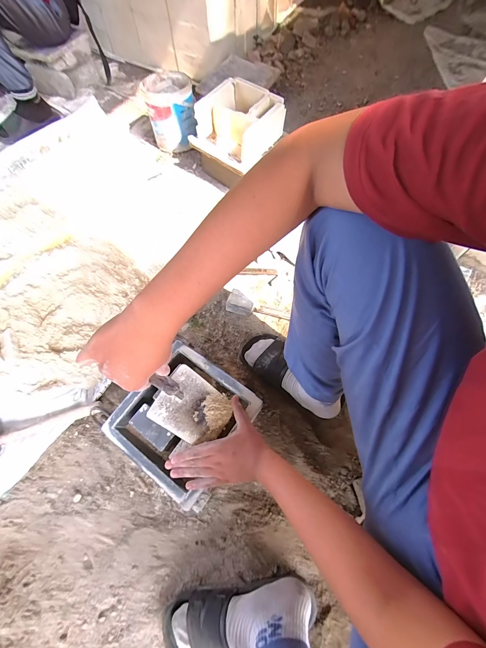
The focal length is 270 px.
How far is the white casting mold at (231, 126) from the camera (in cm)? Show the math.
Edge pixels: (197, 101), (274, 144)
Actual size ≈ 28.1 cm
Size in the image = √((274 - 197)² + (144 - 101)²) = 88 px
Depth = focal length × actual size / size in the image = 270 × 28.1 / 88 = 86.2 cm
